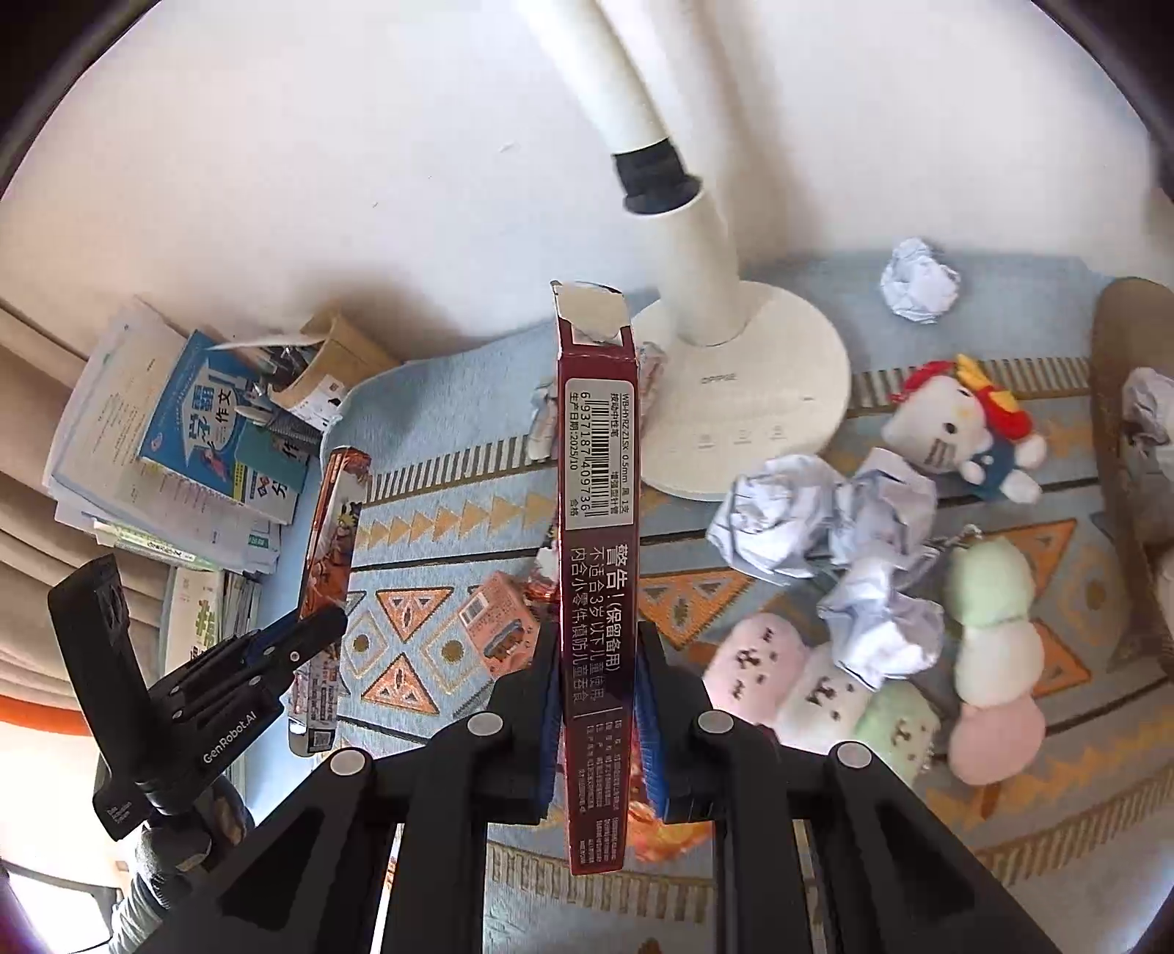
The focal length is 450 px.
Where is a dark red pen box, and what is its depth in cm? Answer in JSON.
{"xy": [596, 513], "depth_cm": 9.2}
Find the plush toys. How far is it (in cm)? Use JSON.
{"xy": [808, 690], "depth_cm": 15.7}
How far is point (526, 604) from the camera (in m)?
0.229
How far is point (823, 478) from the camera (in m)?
0.171
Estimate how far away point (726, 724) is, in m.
0.072
